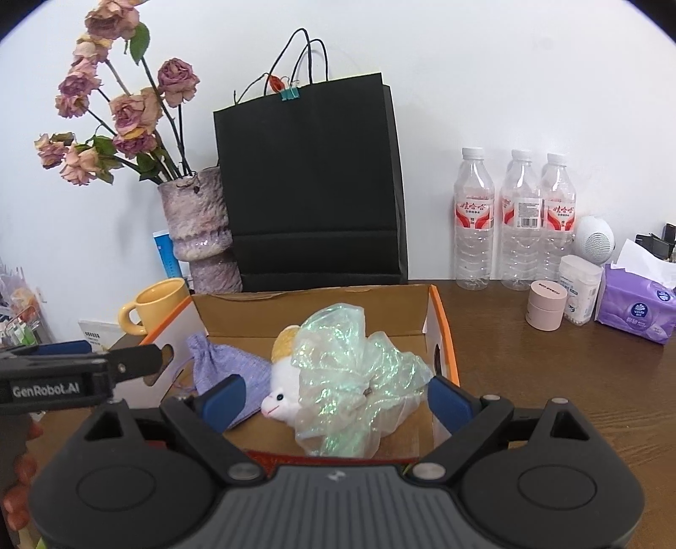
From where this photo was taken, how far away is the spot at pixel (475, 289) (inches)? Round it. 19 inches.
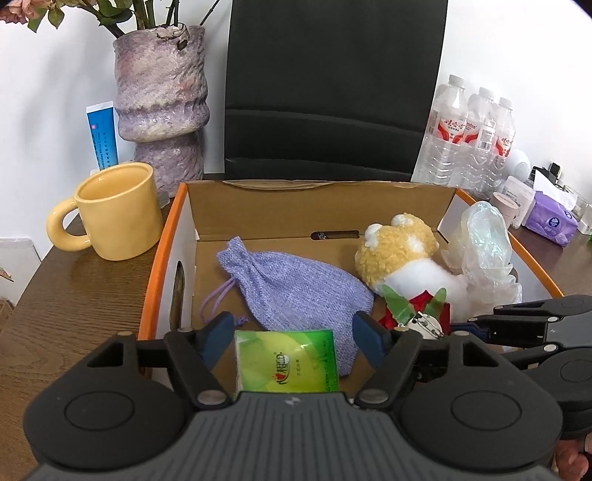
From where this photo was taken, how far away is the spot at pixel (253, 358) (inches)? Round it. 6 inches.
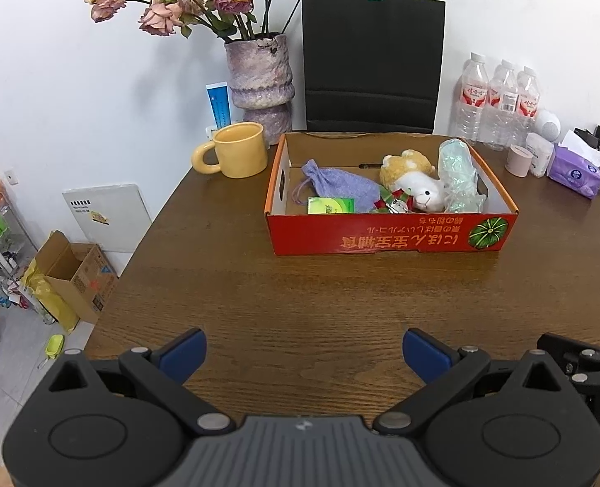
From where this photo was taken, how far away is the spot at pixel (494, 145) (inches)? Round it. 24 inches.
